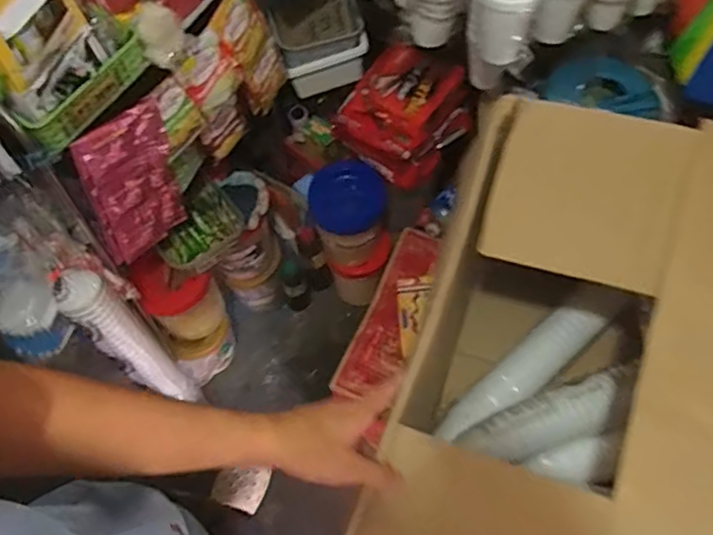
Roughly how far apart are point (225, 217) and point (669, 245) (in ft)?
2.66

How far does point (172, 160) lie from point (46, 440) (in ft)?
2.09

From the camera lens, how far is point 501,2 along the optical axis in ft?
2.43

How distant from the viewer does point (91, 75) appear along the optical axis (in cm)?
78.4

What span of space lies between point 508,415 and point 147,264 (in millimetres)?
722

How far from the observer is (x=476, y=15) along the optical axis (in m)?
0.83

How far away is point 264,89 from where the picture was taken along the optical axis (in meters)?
1.10

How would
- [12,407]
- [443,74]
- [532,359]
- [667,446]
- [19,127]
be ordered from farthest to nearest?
1. [443,74]
2. [532,359]
3. [19,127]
4. [667,446]
5. [12,407]

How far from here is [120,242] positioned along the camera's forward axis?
981mm

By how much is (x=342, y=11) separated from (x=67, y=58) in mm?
603

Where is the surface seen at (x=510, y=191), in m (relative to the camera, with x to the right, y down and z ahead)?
(0.174, -0.086, 0.682)

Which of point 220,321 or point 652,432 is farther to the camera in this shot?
point 220,321

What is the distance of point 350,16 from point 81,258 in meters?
0.67

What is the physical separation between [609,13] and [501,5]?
0.21 meters

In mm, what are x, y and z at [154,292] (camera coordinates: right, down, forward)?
(-397, 49, 1185)

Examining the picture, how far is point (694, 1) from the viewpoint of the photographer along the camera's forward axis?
3.206ft

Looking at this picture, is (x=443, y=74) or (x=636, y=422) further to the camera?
(x=443, y=74)

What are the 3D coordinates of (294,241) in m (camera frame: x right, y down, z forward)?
(-0.147, -0.062, 1.433)

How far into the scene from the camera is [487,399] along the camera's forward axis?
0.93m

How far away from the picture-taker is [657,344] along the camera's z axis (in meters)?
0.59

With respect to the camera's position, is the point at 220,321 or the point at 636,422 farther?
the point at 220,321

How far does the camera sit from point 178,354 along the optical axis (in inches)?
52.40

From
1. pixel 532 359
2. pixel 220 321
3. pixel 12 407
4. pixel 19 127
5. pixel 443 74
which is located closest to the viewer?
pixel 12 407
